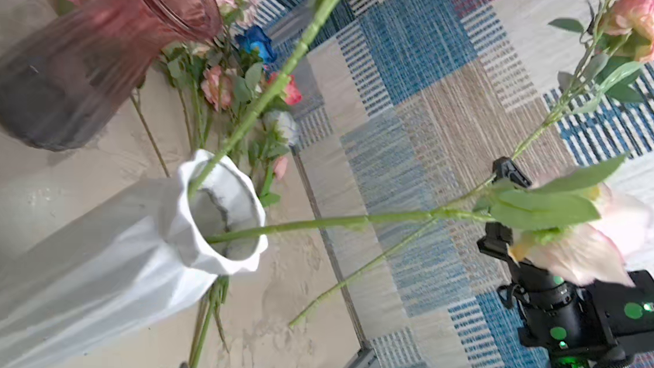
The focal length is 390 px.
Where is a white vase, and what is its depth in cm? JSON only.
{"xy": [128, 266], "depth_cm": 21.3}
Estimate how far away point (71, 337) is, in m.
0.246
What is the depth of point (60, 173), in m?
0.408
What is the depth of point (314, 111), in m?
0.953
